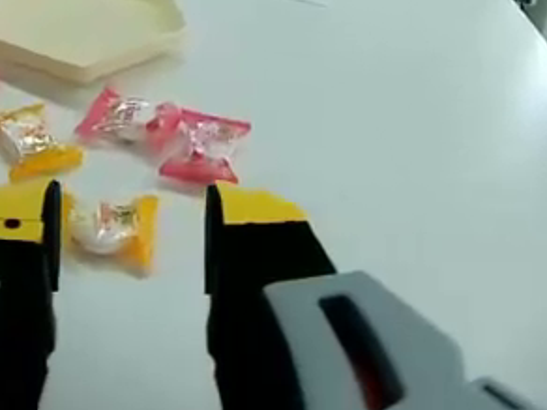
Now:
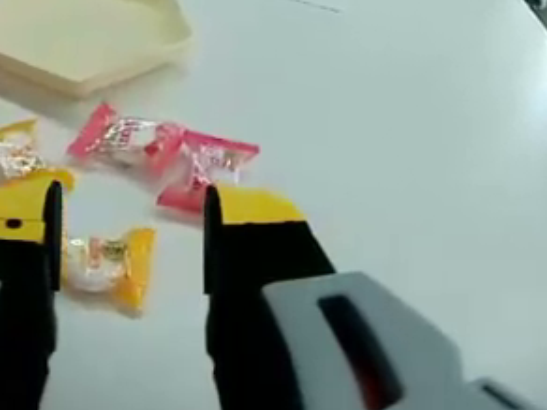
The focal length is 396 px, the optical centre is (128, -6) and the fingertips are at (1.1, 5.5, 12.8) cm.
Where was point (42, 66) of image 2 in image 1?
[49, 54]
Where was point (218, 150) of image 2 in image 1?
[213, 126]
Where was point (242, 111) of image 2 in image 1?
[236, 93]
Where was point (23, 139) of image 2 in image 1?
[34, 120]
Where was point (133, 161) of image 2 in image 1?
[136, 138]
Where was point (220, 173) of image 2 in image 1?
[216, 145]
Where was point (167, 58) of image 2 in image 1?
[164, 48]
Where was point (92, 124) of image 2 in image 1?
[97, 106]
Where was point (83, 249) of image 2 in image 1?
[95, 214]
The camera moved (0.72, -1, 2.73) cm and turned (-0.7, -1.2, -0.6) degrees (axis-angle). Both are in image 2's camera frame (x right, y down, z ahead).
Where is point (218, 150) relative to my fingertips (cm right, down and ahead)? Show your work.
Match in image 1: (213, 126)
Lens distortion: too large to triangulate
Depth ≈ 23.1 cm
Right of the camera ≈ 5.7 cm
Down from the camera ≈ 9.9 cm
From the fingertips = (right, down, depth) - fingertips = (5.7, 9.9, 23.1) - (1.1, 5.5, 12.8) = (4.6, 4.4, 10.3) cm
Between the fingers? no
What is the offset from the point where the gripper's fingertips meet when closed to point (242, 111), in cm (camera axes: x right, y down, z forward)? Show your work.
Match in image 1: (236, 93)
Lens distortion: too large to triangulate
Depth ≈ 29.6 cm
Right of the camera ≈ 9.1 cm
Down from the camera ≈ 9.3 cm
From the fingertips = (right, down, depth) - fingertips = (9.1, 9.3, 29.6) - (1.1, 5.5, 12.8) = (8.0, 3.8, 16.8) cm
Between the fingers? no
